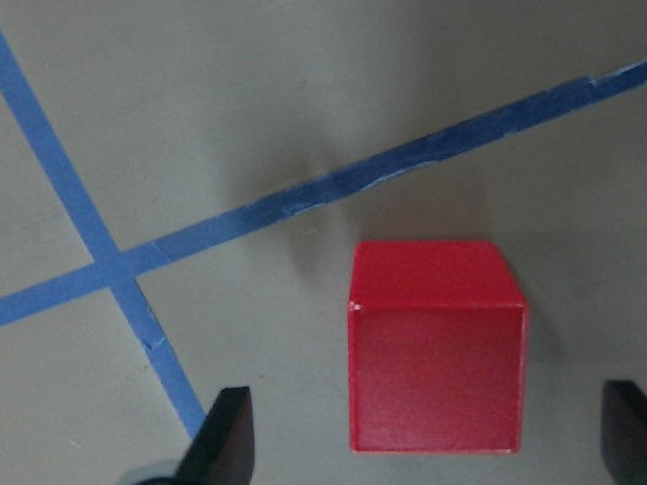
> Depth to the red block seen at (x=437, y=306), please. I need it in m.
0.150 metres
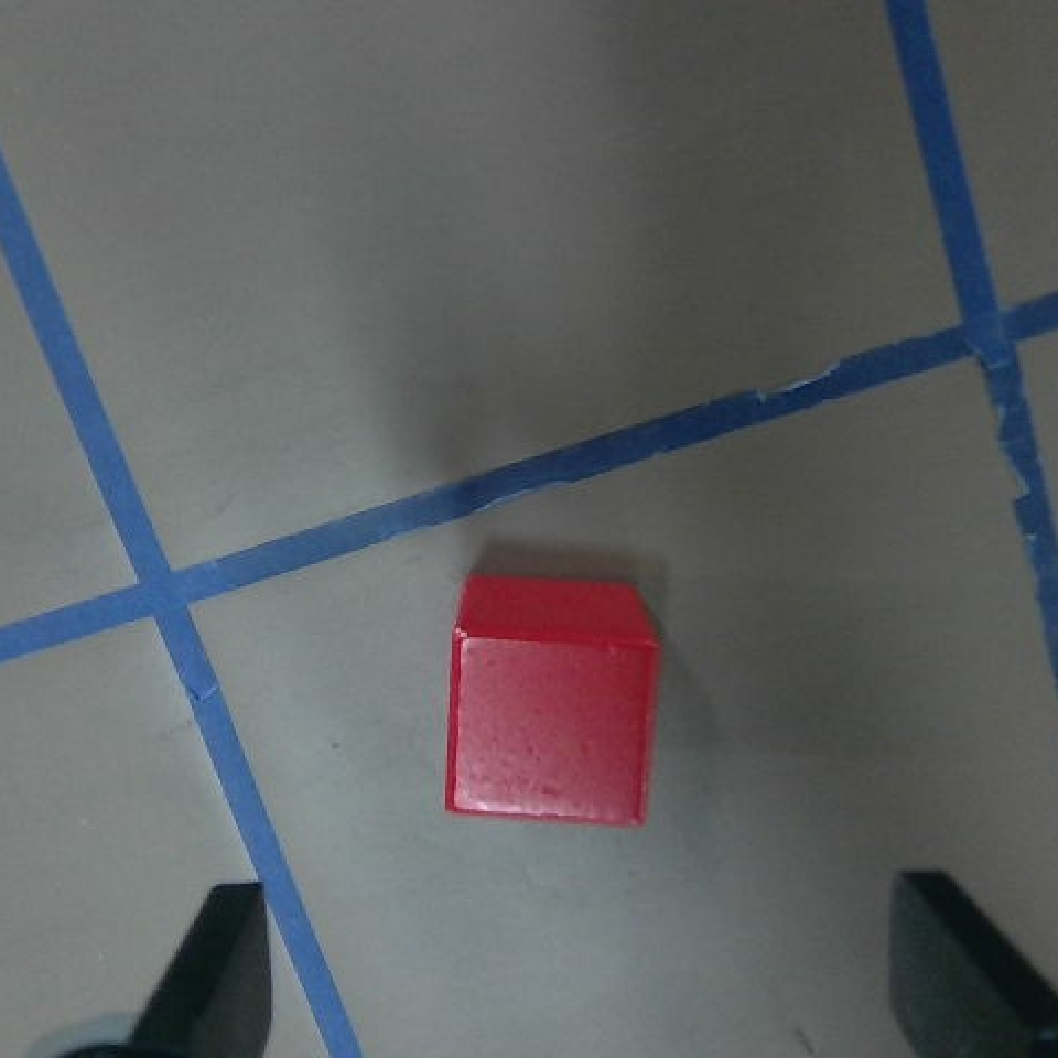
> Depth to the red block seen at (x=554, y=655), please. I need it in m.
0.239 metres
